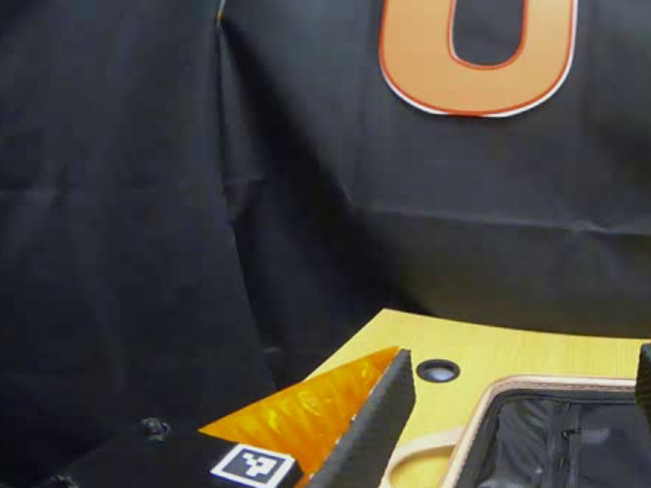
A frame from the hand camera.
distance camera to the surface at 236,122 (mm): 651
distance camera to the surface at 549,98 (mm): 457
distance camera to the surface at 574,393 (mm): 354
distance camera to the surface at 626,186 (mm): 438
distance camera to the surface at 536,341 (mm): 543
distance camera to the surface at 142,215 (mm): 592
